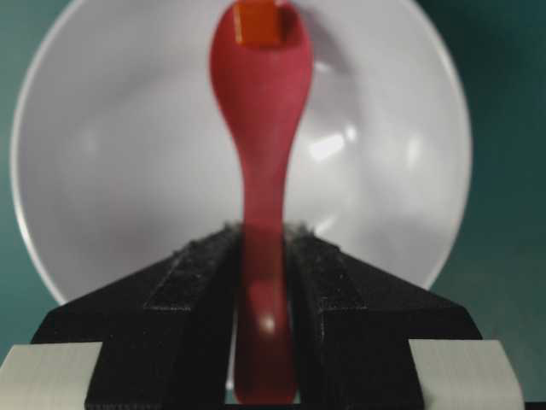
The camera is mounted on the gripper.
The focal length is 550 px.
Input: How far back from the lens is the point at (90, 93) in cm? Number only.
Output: 20.9
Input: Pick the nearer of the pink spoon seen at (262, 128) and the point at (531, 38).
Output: pink spoon seen at (262, 128)
